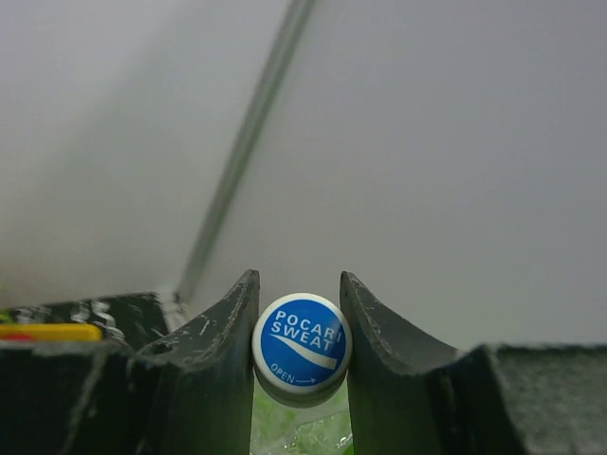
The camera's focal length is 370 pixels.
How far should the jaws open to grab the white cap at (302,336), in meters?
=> around 0.029 m
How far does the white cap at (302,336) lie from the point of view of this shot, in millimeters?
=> around 110 mm
